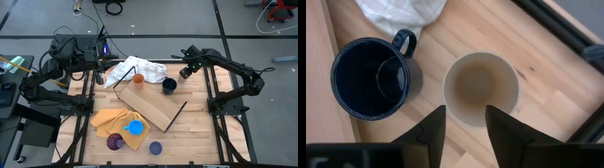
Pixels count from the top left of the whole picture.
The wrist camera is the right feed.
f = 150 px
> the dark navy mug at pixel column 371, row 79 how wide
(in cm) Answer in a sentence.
The real-world width of the dark navy mug at pixel column 371, row 79 is close to 9.6 centimetres.
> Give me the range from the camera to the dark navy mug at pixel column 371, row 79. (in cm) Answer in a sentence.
The range from the camera to the dark navy mug at pixel column 371, row 79 is 25.1 centimetres.
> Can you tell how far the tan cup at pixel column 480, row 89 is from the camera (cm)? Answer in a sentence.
The depth of the tan cup at pixel column 480, row 89 is 26.1 centimetres.
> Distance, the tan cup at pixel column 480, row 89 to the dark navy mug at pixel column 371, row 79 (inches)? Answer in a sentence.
The dark navy mug at pixel column 371, row 79 lies at a distance from the tan cup at pixel column 480, row 89 of about 7.3 inches.
